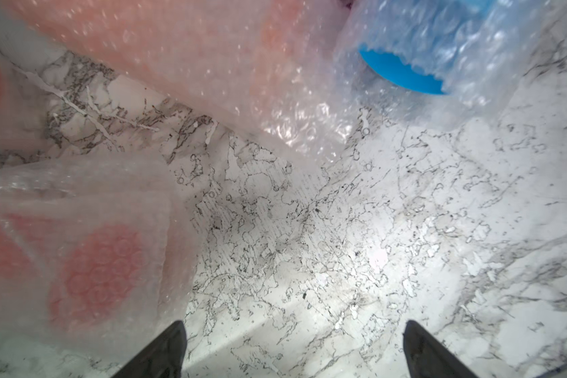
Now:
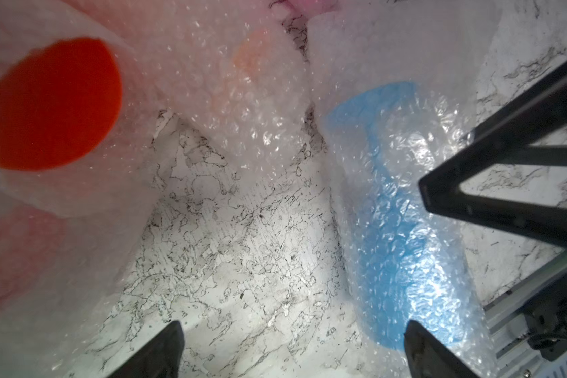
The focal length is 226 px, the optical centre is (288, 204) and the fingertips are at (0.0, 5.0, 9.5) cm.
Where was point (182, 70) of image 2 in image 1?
[213, 65]
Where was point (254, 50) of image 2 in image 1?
[281, 14]
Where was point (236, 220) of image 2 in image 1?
[291, 216]
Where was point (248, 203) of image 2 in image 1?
[302, 198]
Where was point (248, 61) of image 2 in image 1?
[279, 27]
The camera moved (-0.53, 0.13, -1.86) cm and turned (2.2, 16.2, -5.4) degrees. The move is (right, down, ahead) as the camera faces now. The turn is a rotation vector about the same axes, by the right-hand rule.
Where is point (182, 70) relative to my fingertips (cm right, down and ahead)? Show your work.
Same point in image 1: (213, 65)
Lens distortion: small
Without the rotation = (213, 65) rotated by (-2.2, -16.2, 5.4) degrees = (151, 48)
Shift in x = 151 - 182 = -31 px
Pixels from centre = 151 - 288 = -137 px
Depth = (focal length * move right - pixels from centre * move ahead) / shift = (226 * (-0.53) - (-137) * (-1.86)) / (-31) = (-119.78 - 254.82) / (-31) = -374.6 / (-31) = 12.1 cm
Right of the camera ~ -5.7 cm
Down from the camera ~ -6.8 cm
Offset = (right, down, depth) - fingertips = (-5.7, -6.8, 12.1) - (0.0, 5.0, 9.5) = (-5.7, -11.8, 2.6) cm
Would closing now pinch that exact spot? no
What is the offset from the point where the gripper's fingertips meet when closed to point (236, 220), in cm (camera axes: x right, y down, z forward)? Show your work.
Same point in image 1: (291, 216)
Lens distortion: small
Without the rotation = (291, 216) rotated by (-2.2, -16.2, 5.4) degrees = (224, 223)
Shift in x = 224 - 236 = -12 px
Pixels from centre = 224 - 288 = -64 px
Depth = (focal length * move right - pixels from centre * move ahead) / shift = (226 * (-0.53) - (-64) * (-1.86)) / (-12) = (-119.78 - 119.04) / (-12) = -238.82 / (-12) = 19.9 cm
Right of the camera = (x - centre x) * depth / focal length = (236 - 288) * 19.9 / 226 = -4.6 cm
Down from the camera = (y - centre y) * depth / focal length = (220 - 204) * 19.9 / 226 = 1.4 cm
Offset = (right, down, depth) - fingertips = (-4.6, 1.4, 19.9) - (0.0, 5.0, 9.5) = (-4.6, -3.6, 10.4) cm
Would closing now pinch that exact spot? no
